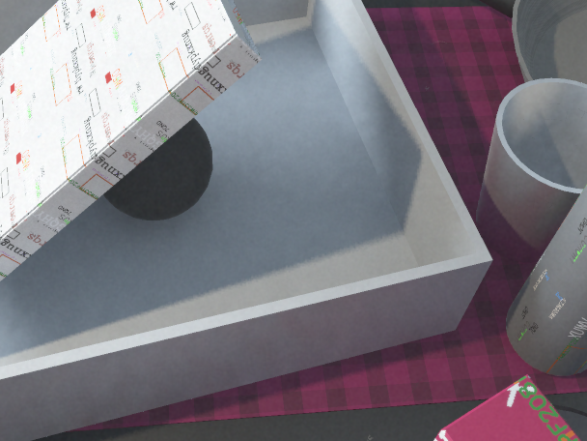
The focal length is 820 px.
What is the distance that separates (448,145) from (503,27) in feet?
0.409

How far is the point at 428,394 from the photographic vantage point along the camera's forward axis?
1.428 ft

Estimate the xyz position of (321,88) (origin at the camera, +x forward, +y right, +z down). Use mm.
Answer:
(548, 19, -88)

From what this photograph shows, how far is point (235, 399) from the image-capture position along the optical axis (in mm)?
425

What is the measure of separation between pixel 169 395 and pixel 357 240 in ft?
0.472

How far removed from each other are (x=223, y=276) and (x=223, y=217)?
1.57 inches

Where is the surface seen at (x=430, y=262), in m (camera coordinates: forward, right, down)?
(0.458, 0.076, 0.023)

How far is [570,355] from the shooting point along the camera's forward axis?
422 mm

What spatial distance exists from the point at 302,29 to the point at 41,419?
1.053 ft

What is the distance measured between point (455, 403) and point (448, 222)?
0.096 metres

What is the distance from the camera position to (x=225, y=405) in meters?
0.423

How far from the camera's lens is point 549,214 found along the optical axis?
0.432 meters

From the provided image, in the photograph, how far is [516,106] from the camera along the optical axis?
0.454 metres

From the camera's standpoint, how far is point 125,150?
0.351 metres

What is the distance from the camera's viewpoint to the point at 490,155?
448mm

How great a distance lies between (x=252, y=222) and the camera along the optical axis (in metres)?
0.484

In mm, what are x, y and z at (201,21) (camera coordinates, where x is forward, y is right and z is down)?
(349, -39, -84)
